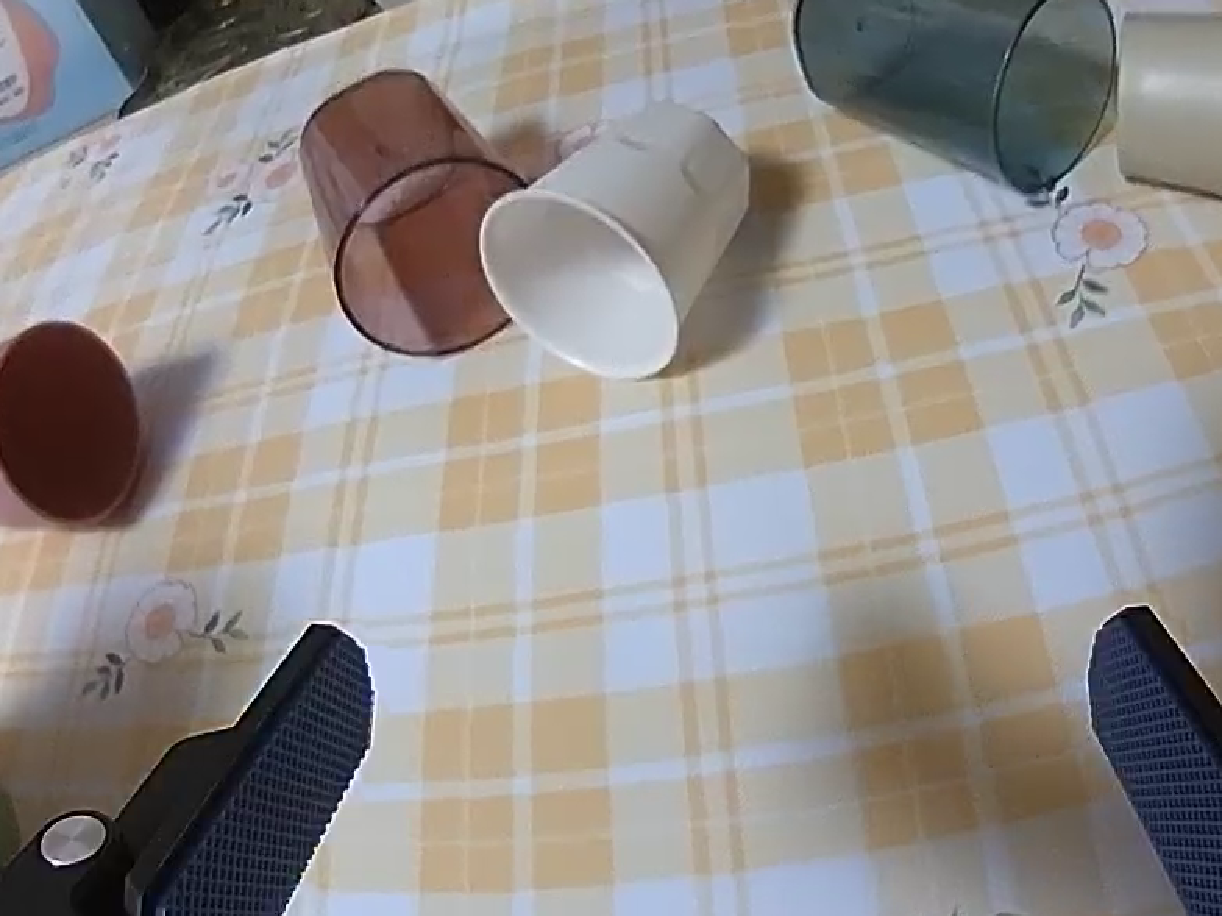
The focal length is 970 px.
**For a 0.08 m opening, is the white cup near column 584, row 292 narrow enough? Answer yes or no.**
Yes.

**Where along the depth axis is the white cup near column 584, row 292, counting from the camera? I need it in metres. Round it.**
Approximately 0.29 m.

**How far is the red cup near column 30, row 439 from me, looking through this camera? I need it in metres. Round it.**
About 0.28 m from the camera.

**Along its longest axis, how long is the white cup near column 584, row 292? I need it in metres. Round it.**
Around 0.08 m long.

